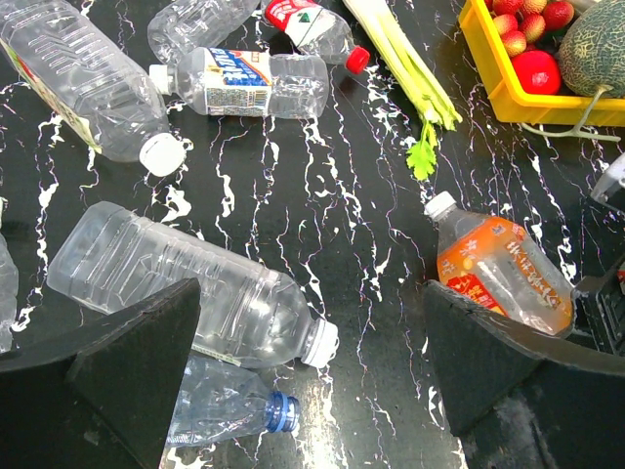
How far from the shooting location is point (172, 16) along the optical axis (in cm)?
42.9

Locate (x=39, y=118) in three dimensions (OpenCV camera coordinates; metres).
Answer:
(-0.297, -0.129, 0.408)

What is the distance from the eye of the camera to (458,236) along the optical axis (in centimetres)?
37.5

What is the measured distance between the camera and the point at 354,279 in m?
0.408

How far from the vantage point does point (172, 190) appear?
1.335 feet

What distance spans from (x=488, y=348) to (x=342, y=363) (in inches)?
11.66

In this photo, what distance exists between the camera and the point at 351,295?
0.400 metres

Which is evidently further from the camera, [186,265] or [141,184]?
[141,184]

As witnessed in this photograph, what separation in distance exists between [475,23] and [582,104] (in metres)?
0.199

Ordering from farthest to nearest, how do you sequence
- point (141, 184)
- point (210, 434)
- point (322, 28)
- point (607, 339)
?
point (322, 28) → point (141, 184) → point (210, 434) → point (607, 339)

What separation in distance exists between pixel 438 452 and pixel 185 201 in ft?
1.163

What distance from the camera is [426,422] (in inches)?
14.34

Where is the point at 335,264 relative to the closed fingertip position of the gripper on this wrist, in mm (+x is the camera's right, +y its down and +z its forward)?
(25, 9, 261)

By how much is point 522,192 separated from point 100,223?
497 mm

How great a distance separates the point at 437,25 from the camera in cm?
61.4

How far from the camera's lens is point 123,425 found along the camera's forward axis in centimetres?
9.1

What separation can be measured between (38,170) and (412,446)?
459 mm

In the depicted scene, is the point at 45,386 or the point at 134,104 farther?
the point at 134,104

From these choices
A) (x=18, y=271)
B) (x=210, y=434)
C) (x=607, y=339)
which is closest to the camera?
(x=607, y=339)

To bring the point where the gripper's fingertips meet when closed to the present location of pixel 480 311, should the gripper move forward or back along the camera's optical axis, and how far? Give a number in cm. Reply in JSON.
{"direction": "back", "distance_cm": 4.4}

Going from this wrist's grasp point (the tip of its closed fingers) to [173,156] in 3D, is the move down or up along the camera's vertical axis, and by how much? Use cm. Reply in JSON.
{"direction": "up", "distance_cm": 9.9}

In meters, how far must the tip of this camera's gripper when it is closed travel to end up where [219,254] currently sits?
0.184

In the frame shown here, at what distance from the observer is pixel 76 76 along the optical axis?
352mm

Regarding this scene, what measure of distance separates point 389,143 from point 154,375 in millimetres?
442

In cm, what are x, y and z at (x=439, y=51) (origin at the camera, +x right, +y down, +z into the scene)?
(19.7, -29.2, 59.0)

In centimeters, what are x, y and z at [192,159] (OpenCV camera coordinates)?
(-13.6, -8.8, 42.6)

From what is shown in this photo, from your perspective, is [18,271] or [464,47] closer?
[18,271]
